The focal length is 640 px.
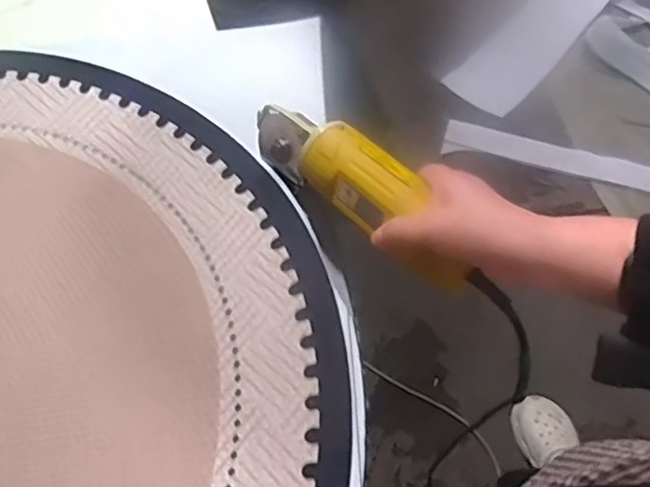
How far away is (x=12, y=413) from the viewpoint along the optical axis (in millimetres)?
533

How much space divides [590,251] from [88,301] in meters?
0.406

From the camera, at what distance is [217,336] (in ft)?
1.709

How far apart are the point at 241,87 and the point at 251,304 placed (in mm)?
241

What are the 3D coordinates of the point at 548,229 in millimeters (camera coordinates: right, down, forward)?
(140, -9, 408)

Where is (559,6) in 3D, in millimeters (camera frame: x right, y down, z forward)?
(650, -659, 1814)

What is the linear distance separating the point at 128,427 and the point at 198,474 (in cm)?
7.8

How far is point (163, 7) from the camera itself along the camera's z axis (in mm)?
690

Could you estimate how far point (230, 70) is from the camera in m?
0.654

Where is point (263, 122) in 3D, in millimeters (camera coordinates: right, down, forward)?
(-57, -112, 586)

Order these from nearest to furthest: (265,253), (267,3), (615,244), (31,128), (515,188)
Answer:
(615,244), (265,253), (31,128), (515,188), (267,3)

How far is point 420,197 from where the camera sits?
18.79 inches

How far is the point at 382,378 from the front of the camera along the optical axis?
126.7 centimetres

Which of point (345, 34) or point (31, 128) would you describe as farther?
point (345, 34)

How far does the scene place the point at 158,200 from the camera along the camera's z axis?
592mm

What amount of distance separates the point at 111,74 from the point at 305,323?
0.350 m

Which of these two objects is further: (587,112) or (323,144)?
(587,112)

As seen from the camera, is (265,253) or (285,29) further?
(285,29)

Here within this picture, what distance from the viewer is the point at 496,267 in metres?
0.433

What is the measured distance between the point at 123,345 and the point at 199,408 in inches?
3.70

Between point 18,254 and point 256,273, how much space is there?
0.754 feet

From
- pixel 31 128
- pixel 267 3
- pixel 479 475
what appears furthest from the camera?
pixel 267 3

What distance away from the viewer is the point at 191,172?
602mm
